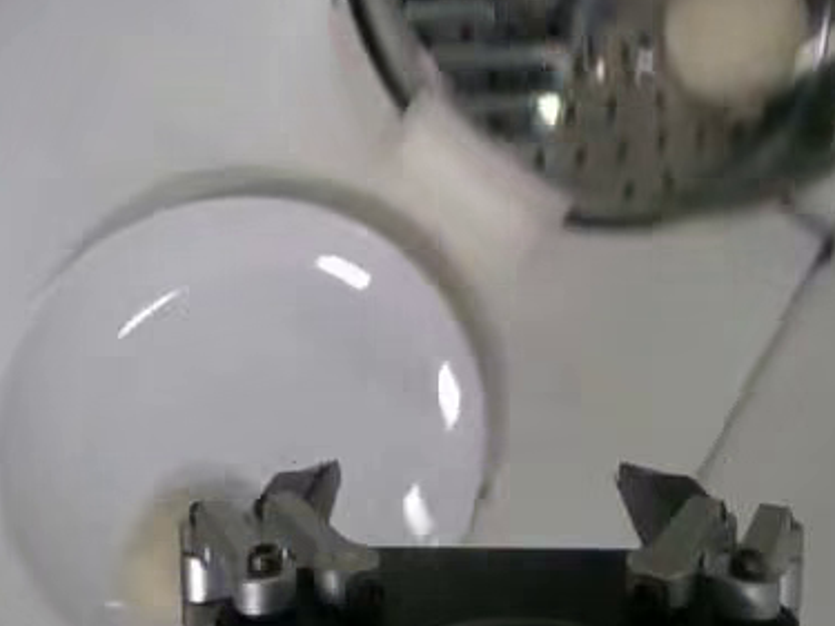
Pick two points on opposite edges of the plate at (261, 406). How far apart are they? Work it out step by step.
True span ≈ 32.4 cm
Edges: (1, 492), (473, 299)
Span in the image = √((473 - 1)² + (492 - 299)²) = 510 px
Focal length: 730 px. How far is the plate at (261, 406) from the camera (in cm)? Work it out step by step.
Depth = focal length · true span / span in the image = 730 · 32.4 / 510 = 46.4 cm
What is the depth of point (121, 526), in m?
0.465
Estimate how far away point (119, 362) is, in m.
0.465
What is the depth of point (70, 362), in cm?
45.5
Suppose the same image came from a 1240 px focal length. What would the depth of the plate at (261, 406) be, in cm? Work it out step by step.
Depth = focal length · true span / span in the image = 1240 · 32.4 / 510 = 78.8 cm
